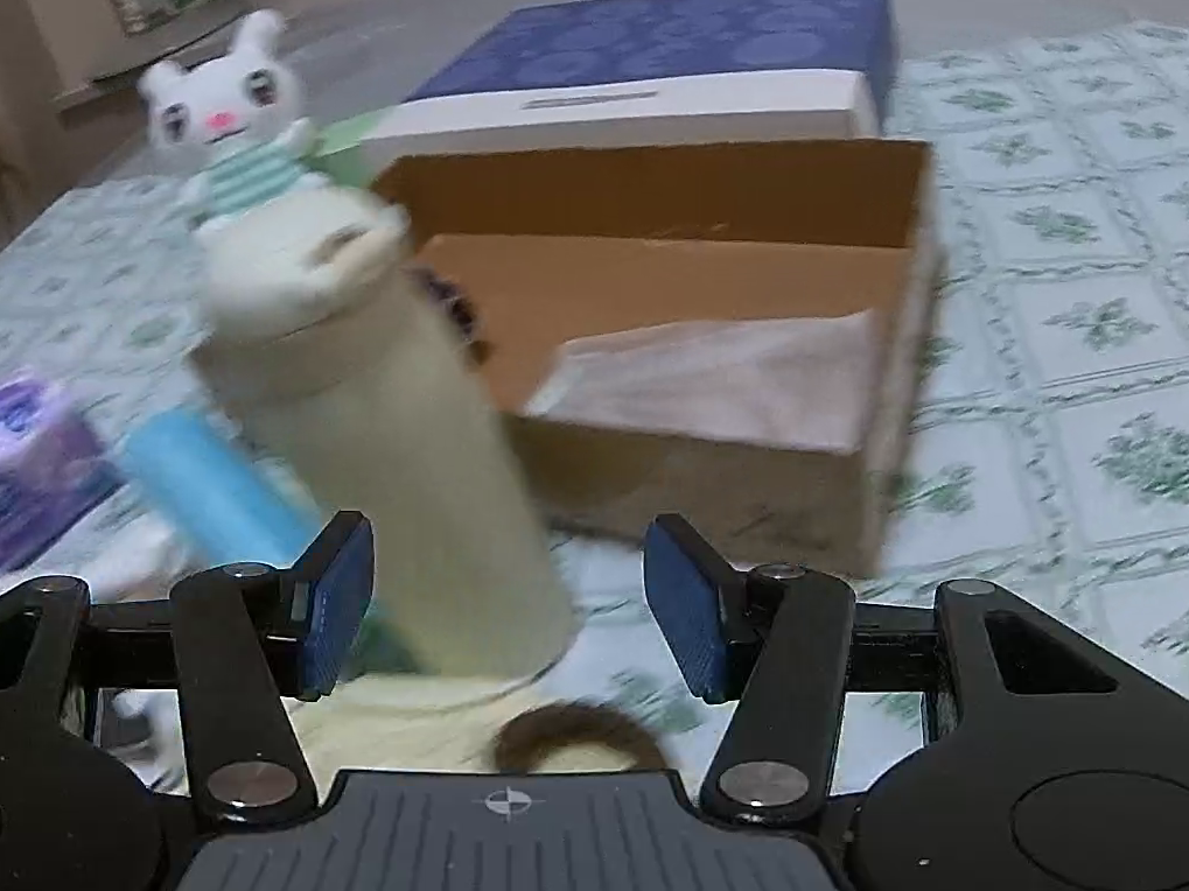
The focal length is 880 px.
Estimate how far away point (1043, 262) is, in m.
0.38
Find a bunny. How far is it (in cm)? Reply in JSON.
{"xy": [226, 125], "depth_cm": 62.9}
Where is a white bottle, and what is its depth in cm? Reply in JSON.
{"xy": [343, 372], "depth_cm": 23.4}
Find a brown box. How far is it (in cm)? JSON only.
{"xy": [564, 246], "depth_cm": 53.7}
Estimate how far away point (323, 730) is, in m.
0.28
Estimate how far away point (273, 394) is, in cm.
23.9
